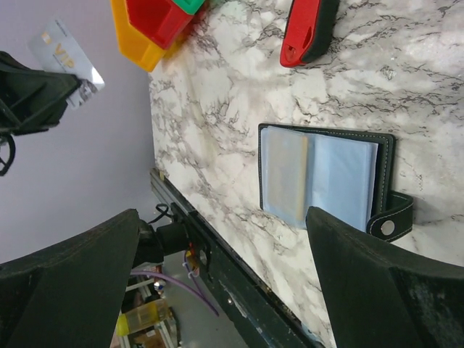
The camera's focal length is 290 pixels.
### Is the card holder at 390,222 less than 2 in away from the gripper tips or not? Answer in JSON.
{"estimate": false}

